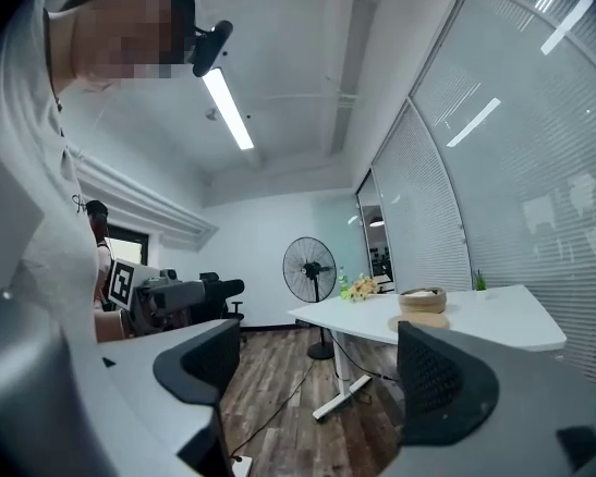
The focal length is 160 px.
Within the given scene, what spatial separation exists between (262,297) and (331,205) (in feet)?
6.901

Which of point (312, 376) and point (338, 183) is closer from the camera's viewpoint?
point (312, 376)

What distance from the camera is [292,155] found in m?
3.369

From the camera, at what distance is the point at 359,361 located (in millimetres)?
1383

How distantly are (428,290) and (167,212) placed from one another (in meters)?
2.938

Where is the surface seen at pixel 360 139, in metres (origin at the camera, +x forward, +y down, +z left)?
(2.276, -1.573, -0.952)

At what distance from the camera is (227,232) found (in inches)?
122.30

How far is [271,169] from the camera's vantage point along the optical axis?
333.3 centimetres

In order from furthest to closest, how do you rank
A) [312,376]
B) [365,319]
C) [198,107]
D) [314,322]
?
[198,107] > [312,376] > [314,322] > [365,319]

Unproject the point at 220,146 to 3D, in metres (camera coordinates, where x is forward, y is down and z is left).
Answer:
(2.718, -1.687, 1.447)

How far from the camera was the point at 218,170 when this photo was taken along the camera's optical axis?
3.367m

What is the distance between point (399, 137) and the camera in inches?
52.81

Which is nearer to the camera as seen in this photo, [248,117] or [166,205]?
[166,205]

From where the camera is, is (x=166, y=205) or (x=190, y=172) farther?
(x=190, y=172)

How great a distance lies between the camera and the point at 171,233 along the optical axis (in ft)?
8.148

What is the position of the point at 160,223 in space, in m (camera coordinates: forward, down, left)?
(2.202, -0.234, 2.137)

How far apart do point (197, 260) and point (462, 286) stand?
3864mm

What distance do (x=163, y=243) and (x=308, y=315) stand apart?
8.656 feet

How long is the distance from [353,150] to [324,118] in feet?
2.535

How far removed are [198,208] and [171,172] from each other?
2.992ft

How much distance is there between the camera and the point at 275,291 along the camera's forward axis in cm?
279.9

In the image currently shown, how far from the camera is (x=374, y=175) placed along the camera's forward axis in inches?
81.16

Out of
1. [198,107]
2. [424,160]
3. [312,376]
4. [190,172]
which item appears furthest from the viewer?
[190,172]
